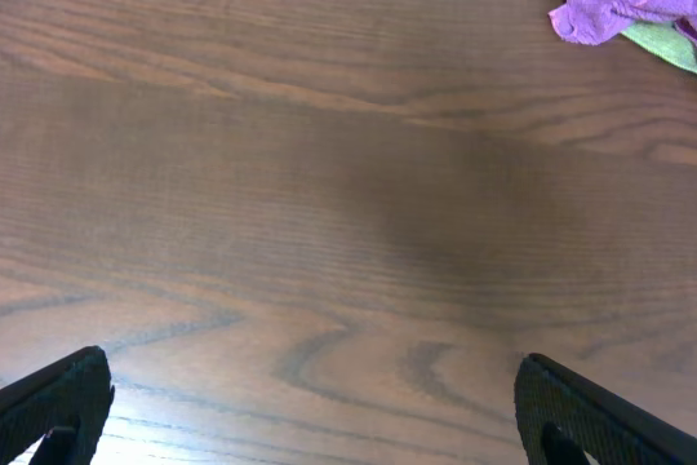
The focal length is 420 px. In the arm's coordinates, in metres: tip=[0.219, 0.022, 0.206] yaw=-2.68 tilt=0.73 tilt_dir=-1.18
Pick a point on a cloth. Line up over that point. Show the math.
Cloth: pixel (589, 20)
Going straight down, the gripper lands at: (291, 367)
Offset right in the image: about 0.265 m
Offset up in the image: about 0.302 m
Image right, in the arm's axes = (cos(yaw), sin(yaw)) = (cos(-2.68), sin(-2.68)) = (-0.895, -0.445)
Image up, in the arm's axes = (-sin(yaw), cos(yaw)) = (0.445, -0.895)
Move = offset right * image right + offset up * image up = 0.265 * (-0.895, -0.445) + 0.302 * (0.445, -0.895) = (-0.103, -0.388) m
Goal = tip + move = (0.219, 0.022) + (-0.103, -0.388) = (0.116, -0.366) m
Length of the move = sqrt((-0.103)^2 + (-0.388)^2) = 0.401 m
Already lined up (within 0.02 m)? 0.401 >= 0.02, so no
